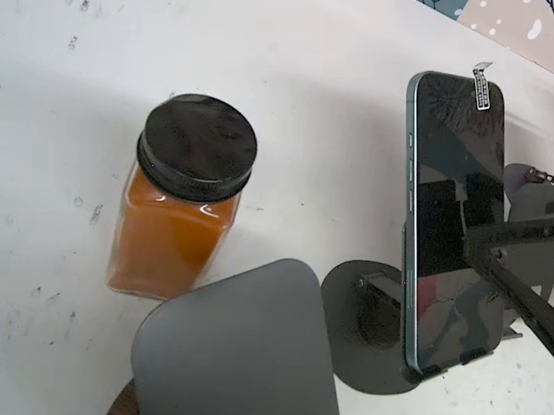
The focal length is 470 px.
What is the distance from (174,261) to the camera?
23.8cm

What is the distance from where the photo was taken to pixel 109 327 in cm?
26.3

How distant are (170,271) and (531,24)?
584mm

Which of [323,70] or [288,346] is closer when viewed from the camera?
[288,346]

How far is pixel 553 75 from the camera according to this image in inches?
23.00

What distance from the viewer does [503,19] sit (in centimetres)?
58.2

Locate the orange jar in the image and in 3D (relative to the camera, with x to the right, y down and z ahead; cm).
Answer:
(176, 228), at (-3.7, 0.7, 21.5)

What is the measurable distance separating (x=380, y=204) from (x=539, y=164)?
23.3 centimetres

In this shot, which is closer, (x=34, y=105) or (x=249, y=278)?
(x=249, y=278)

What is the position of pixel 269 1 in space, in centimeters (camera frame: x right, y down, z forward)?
(-0.3, -17.4, 43.4)

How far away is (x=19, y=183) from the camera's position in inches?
11.27

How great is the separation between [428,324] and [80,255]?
17.9cm

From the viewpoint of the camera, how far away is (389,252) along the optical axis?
1.105 ft

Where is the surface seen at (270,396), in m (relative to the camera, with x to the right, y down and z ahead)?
(0.001, 0.065, 0.187)

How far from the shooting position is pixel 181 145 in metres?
0.195

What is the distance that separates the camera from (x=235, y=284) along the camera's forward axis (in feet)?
0.585

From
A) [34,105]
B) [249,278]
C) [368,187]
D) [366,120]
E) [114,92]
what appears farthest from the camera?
[366,120]

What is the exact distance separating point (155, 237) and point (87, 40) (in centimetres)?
18.3
